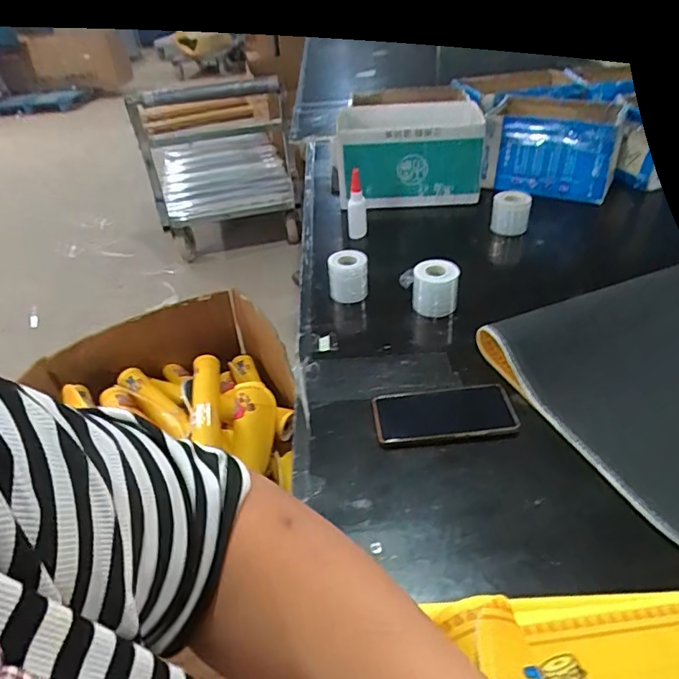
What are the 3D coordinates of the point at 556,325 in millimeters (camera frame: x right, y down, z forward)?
(283, -18, 696)

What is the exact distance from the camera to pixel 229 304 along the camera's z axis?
1353mm

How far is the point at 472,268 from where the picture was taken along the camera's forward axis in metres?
1.038

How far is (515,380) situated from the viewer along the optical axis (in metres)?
0.679

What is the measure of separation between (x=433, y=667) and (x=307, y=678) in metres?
0.064

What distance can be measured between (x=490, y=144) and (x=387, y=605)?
102.1 cm

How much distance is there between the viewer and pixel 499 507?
0.562 metres

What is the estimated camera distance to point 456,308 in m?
0.822

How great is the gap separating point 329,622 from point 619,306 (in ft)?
1.921

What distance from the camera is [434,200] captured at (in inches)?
43.57

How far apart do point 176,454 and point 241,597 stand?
0.268ft

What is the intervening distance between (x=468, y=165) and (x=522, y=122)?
0.149 metres

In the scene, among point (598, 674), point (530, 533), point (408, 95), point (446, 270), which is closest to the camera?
point (598, 674)

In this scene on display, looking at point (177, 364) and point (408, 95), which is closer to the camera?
point (408, 95)

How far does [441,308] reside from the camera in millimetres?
814

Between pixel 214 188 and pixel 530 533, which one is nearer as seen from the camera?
pixel 530 533

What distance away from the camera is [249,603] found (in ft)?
0.904

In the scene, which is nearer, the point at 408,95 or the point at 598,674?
the point at 598,674

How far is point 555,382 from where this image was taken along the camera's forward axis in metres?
0.663

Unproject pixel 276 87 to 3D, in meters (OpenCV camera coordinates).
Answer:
(-0.224, -0.899, 1.907)

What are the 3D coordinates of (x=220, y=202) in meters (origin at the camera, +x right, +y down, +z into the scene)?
(-0.597, -0.691, 2.688)

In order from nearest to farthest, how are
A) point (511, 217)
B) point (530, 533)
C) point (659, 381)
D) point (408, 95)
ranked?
point (530, 533), point (659, 381), point (511, 217), point (408, 95)

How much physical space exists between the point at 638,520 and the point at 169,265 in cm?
263.8
